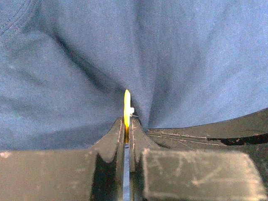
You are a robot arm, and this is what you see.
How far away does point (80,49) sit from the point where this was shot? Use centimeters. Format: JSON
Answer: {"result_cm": 14.6}
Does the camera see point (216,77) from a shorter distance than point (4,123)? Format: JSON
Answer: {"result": false}
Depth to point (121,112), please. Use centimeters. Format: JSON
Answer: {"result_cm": 17.1}
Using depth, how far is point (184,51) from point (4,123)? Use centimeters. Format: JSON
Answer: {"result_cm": 17.3}
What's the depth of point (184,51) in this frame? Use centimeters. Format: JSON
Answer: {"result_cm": 18.4}
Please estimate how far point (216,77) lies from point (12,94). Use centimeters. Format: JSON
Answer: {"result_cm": 19.8}
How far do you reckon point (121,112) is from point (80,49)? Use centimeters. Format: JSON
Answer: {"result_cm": 6.7}
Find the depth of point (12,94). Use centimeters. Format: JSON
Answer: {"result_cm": 13.7}
